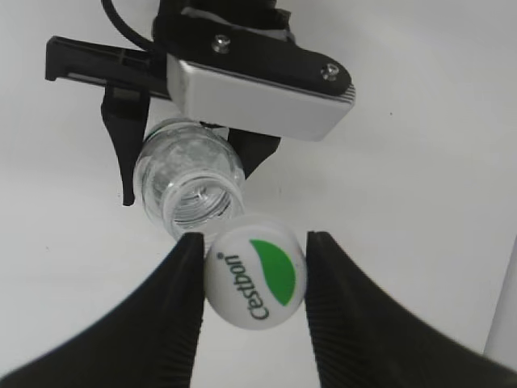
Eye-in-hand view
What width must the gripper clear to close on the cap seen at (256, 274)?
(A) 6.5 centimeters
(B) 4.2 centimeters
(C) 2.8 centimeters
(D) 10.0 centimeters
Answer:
C
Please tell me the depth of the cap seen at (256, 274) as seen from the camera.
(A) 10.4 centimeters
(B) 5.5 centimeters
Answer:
A
